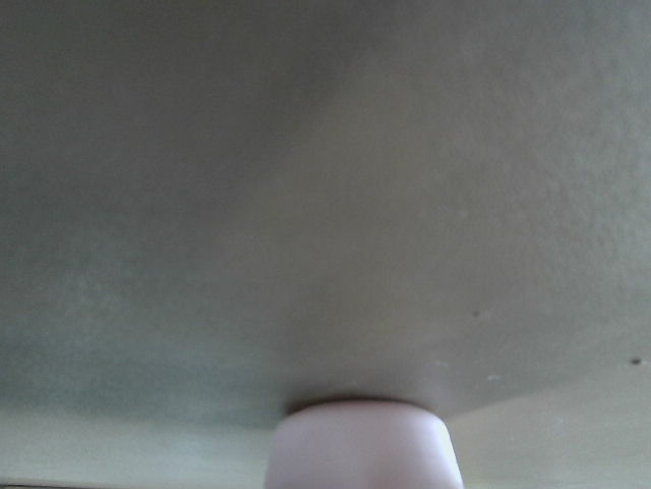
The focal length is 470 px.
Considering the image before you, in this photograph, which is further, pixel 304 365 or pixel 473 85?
pixel 304 365

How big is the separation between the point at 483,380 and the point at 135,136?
0.361ft

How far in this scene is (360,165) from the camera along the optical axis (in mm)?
57

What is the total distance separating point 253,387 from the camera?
13.0 cm

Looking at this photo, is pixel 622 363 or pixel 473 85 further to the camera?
pixel 622 363

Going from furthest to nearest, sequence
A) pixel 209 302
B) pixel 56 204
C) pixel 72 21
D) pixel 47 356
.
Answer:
pixel 47 356 > pixel 209 302 > pixel 56 204 > pixel 72 21

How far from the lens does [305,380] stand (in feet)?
0.41

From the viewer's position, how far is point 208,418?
0.518ft

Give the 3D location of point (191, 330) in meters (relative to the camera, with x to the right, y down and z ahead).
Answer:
(-0.028, 0.018, 0.097)

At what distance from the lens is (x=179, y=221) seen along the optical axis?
6.6 centimetres

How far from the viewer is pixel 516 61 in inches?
1.77

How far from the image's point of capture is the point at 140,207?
0.207 feet

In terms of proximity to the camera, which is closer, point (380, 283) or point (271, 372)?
point (380, 283)

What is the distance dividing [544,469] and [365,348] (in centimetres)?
22.1

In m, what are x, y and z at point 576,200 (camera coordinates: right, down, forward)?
(0.033, -0.006, 0.063)

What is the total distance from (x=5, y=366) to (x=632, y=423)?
203 mm

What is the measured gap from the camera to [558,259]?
7.5 centimetres

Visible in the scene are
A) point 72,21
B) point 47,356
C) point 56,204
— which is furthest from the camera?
point 47,356

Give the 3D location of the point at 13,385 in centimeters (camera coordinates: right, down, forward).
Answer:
(-8.5, 3.9, 12.7)

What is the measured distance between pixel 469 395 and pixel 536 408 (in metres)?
0.03

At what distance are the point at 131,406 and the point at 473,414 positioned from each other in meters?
0.11

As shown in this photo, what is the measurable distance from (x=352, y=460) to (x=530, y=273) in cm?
6.9

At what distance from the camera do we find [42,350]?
0.11 metres
